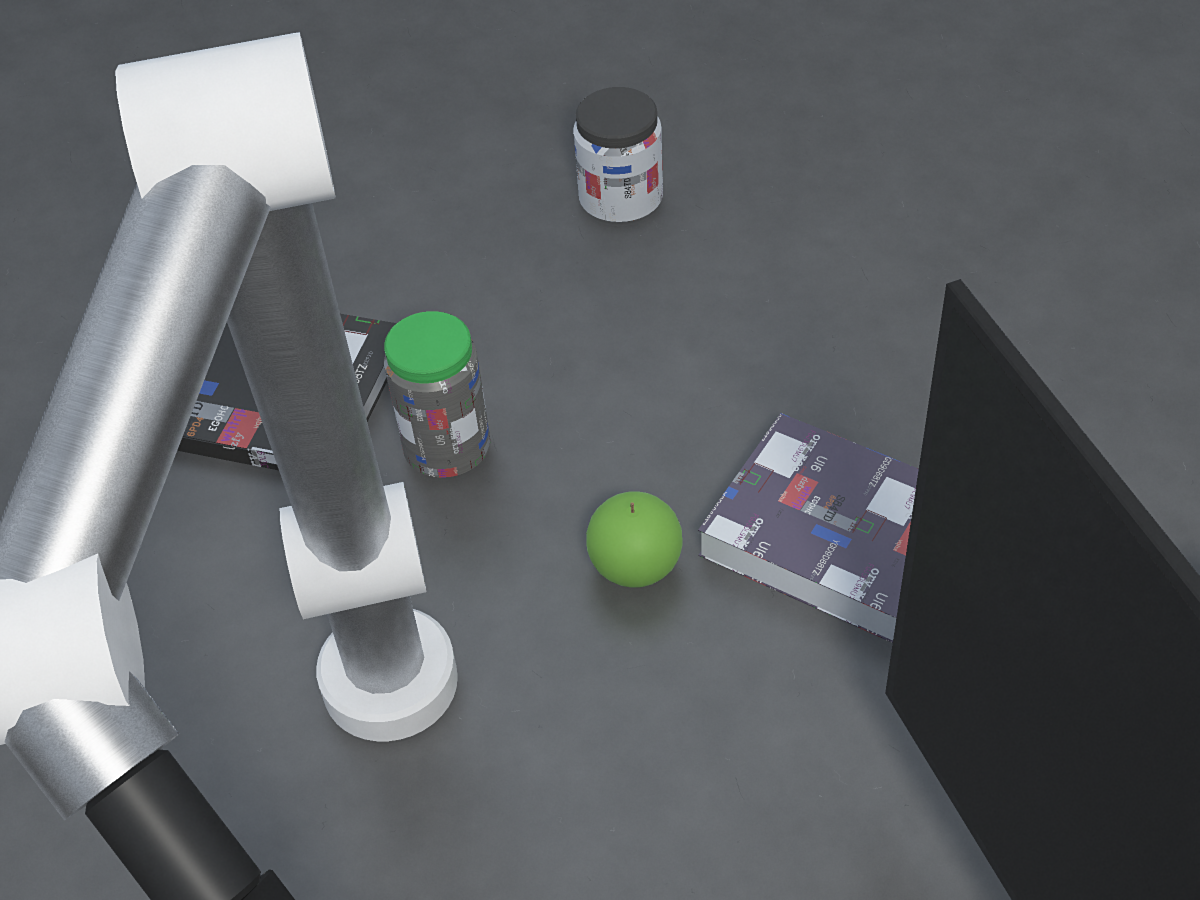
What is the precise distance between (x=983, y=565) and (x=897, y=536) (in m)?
0.390

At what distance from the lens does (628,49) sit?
174.0 cm

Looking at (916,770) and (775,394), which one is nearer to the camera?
(916,770)

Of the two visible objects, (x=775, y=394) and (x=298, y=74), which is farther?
(x=775, y=394)

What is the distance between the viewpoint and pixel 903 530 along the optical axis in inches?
50.03

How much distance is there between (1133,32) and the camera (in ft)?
5.623

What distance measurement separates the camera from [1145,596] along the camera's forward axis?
724 mm

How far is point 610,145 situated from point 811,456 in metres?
0.364

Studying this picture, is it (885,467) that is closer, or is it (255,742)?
(255,742)

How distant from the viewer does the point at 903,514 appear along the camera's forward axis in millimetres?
1281

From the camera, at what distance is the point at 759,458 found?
1325 mm

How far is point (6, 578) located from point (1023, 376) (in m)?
0.462

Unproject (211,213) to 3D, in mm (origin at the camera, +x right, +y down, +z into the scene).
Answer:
(-173, -105, 734)

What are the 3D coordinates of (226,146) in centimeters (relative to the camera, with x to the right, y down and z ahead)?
(-16.6, -13.5, 73.3)

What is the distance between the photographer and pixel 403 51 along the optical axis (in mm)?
1758

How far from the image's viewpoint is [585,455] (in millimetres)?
1380

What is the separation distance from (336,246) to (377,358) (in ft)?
0.588

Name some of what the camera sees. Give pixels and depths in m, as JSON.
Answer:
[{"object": "book", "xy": [818, 524], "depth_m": 1.279}]
